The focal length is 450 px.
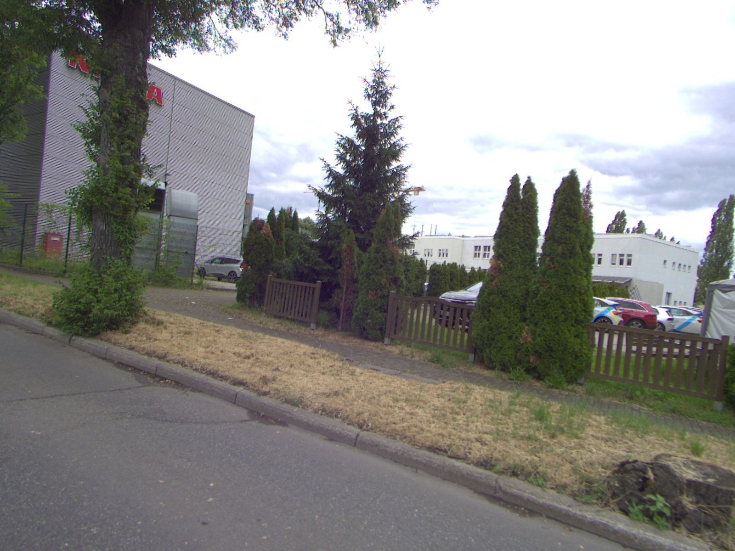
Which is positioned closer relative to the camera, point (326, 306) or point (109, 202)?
point (109, 202)

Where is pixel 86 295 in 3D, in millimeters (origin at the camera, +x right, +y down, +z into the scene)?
(-4396, 300, 7078)

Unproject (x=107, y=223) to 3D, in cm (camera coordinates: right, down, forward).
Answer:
(-438, -83, 764)

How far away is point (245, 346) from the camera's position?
7.19m

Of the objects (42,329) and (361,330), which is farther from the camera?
(361,330)

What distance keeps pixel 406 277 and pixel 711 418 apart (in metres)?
7.42

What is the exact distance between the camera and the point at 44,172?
24157 millimetres

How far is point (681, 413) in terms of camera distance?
22.0ft

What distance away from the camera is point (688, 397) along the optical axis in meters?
7.27

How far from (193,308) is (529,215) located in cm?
949

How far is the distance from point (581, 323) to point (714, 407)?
2.17 m

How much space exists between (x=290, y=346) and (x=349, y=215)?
6.20 m

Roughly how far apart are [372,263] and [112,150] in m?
5.31

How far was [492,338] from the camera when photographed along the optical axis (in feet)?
26.9

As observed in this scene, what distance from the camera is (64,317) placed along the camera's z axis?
718 centimetres

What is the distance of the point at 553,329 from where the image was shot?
25.1ft

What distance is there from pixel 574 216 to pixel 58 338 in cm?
885

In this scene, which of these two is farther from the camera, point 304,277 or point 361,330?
point 304,277

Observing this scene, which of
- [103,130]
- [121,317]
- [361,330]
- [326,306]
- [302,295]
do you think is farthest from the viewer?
[302,295]

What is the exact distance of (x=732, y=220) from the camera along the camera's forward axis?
76647mm

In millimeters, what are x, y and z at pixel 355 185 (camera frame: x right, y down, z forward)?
(-342, -2544, 13407)

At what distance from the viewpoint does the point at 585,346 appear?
765 cm

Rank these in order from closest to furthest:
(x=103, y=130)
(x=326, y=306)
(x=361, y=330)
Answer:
(x=103, y=130), (x=361, y=330), (x=326, y=306)
